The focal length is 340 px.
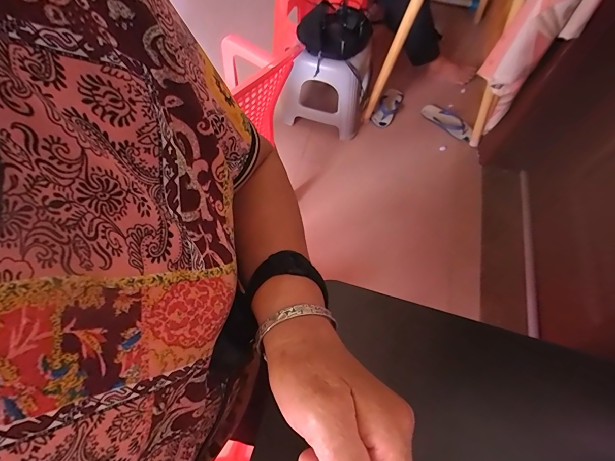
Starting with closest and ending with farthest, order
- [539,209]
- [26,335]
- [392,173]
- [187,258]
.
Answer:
1. [26,335]
2. [187,258]
3. [539,209]
4. [392,173]

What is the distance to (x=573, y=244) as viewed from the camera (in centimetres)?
128.9

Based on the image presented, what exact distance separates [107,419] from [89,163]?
0.132m

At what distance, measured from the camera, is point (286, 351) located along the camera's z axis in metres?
0.196

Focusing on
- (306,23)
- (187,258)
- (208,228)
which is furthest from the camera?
(306,23)

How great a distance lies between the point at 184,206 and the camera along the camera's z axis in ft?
0.682

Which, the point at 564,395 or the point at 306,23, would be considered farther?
the point at 306,23

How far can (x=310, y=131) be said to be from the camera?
1352mm

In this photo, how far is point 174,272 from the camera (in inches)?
7.68

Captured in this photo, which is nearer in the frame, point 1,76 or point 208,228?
point 1,76

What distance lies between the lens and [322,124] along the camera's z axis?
132.2 cm

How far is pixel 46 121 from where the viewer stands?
13.9 centimetres

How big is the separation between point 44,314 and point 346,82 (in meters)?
1.201

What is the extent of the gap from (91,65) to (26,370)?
144mm

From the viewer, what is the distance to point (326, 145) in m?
1.353

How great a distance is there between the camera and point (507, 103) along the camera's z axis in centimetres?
109.3

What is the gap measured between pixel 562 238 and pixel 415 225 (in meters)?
0.572

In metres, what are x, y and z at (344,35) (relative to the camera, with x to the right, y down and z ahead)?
(0.123, -0.654, 1.128)

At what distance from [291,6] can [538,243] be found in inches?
59.72

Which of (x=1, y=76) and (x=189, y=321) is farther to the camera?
(x=189, y=321)

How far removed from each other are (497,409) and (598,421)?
4.49 inches

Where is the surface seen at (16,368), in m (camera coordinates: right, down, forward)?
(-0.130, 0.062, 0.150)

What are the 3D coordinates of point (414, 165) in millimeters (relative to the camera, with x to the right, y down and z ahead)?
(502, -305, 1581)
